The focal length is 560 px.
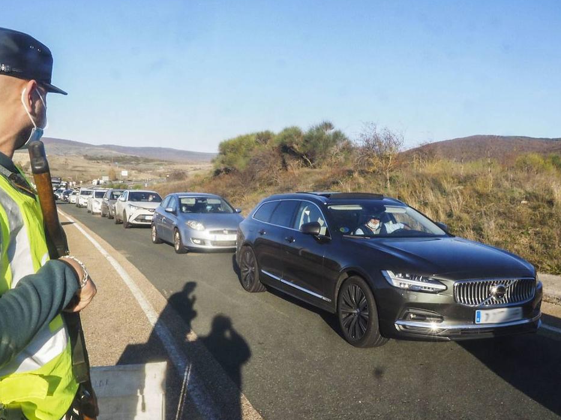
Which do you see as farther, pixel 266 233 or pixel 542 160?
pixel 542 160

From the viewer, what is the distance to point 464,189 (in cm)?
1665

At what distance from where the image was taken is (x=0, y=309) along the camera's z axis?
4.74 ft

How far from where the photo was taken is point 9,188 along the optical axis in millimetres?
1585

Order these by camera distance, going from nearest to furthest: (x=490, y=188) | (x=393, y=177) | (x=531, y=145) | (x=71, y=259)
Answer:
(x=71, y=259)
(x=490, y=188)
(x=393, y=177)
(x=531, y=145)

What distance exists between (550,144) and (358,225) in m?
37.5

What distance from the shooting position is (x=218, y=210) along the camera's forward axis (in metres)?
15.0

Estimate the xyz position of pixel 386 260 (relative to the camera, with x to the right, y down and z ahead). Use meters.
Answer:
(1.12, 0.54, 5.90)

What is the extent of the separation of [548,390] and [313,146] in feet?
101

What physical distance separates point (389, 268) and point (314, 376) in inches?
54.8

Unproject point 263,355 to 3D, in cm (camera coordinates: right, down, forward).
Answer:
(-18, 148, 570)

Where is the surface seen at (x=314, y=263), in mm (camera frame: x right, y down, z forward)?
(423, 678, 7014)

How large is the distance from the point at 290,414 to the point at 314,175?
80.6ft

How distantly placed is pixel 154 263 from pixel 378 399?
8421mm

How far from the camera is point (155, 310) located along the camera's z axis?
299 inches

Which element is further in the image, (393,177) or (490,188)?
(393,177)

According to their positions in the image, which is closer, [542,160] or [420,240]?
[420,240]

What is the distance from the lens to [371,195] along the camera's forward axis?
8.22m

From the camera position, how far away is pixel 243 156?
4253 centimetres

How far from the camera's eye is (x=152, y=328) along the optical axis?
6.64 meters

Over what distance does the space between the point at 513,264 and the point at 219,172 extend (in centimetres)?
4109

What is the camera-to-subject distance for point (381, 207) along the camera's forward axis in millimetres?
7605

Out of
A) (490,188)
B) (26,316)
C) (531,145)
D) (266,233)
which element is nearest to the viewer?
(26,316)
